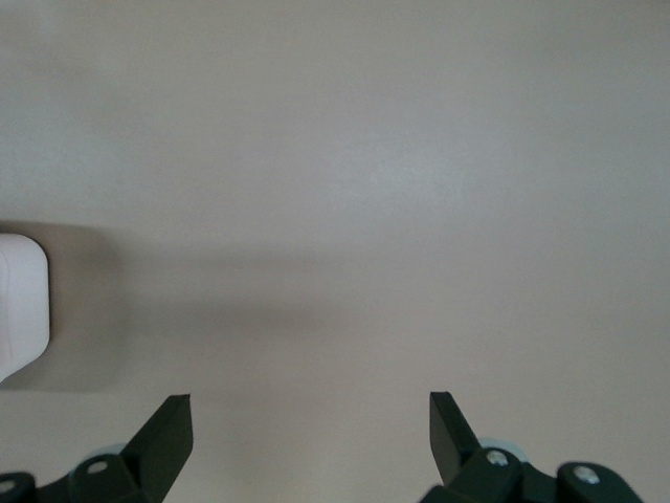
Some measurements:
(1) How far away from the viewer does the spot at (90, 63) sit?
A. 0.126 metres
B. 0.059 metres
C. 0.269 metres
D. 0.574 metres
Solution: D.
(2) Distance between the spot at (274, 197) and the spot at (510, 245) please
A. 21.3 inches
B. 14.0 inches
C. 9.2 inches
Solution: B.
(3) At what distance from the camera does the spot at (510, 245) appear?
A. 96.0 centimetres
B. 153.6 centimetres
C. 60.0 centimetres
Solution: C.
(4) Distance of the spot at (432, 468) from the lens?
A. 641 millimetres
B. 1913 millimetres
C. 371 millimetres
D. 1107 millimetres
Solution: A.
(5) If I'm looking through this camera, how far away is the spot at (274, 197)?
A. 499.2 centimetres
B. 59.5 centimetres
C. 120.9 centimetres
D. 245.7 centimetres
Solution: B.
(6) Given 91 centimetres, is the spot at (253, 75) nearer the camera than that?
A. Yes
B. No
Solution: A.
